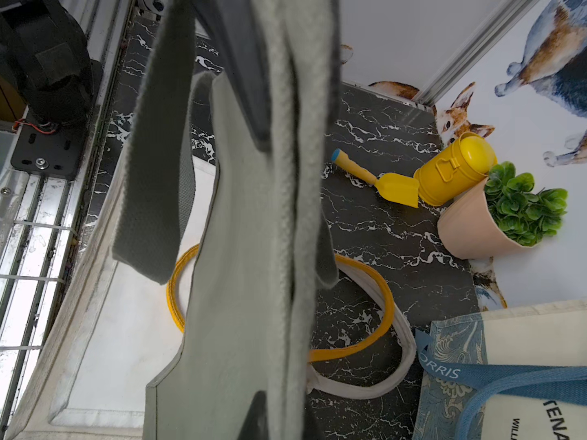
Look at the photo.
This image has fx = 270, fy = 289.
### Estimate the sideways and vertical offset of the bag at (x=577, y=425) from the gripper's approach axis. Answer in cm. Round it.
Shift 30 centimeters to the right and 19 centimeters down.

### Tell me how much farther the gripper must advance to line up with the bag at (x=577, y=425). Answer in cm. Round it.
Approximately 11 centimeters.

